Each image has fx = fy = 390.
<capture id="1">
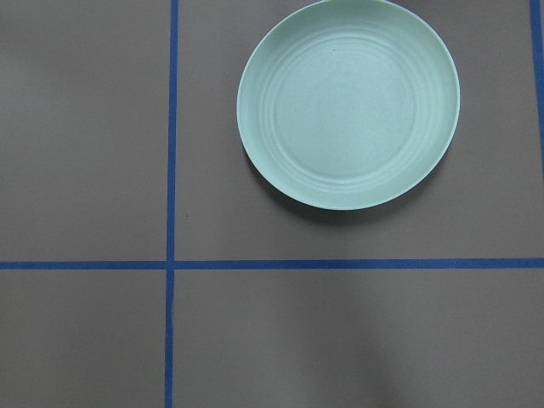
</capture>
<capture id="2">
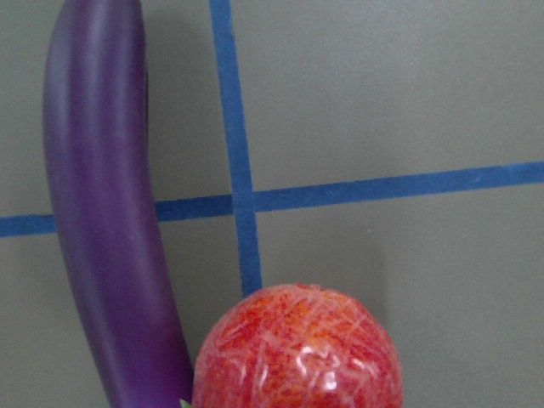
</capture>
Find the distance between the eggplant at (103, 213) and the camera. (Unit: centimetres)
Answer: About 15.5 centimeters
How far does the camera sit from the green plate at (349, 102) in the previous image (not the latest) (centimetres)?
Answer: About 43.7 centimeters
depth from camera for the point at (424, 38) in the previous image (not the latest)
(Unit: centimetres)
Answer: About 41.2 centimeters
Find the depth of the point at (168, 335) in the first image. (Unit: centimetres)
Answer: About 46.2 centimeters
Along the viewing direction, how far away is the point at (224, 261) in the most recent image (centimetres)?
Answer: About 18.9 centimeters
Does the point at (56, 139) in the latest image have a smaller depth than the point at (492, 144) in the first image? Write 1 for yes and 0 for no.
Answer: 1
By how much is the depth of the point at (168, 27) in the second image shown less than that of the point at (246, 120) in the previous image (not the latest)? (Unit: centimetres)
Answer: 24.8 centimeters
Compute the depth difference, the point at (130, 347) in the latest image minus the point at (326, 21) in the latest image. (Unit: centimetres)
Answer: About -3.1 centimeters
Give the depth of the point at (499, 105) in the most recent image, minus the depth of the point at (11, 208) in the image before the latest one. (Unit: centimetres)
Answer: -33.5 centimeters
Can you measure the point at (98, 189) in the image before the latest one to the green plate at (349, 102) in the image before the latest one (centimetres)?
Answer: About 32.5 centimeters
